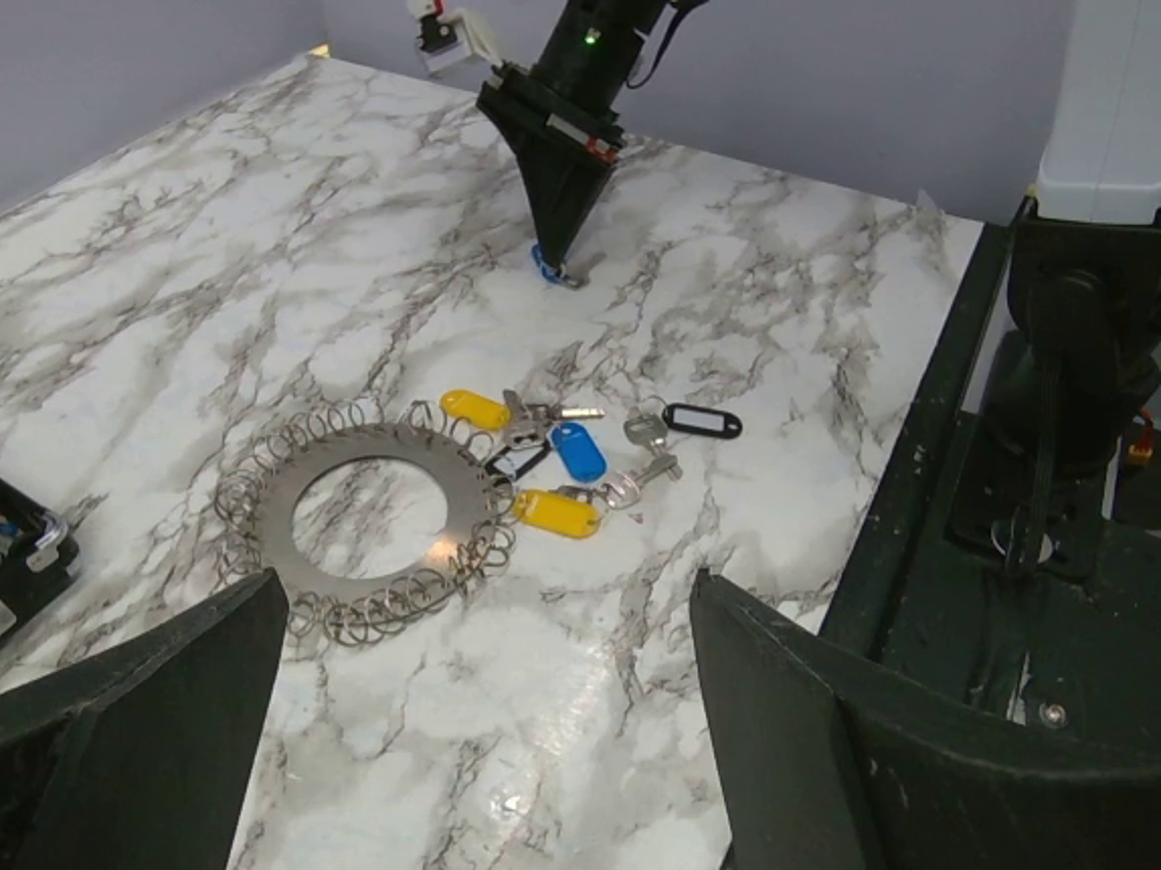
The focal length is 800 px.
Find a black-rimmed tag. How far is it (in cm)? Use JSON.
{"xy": [700, 421], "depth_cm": 48.0}
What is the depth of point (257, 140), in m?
0.73
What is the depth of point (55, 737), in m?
0.08
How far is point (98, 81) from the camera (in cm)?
69.6
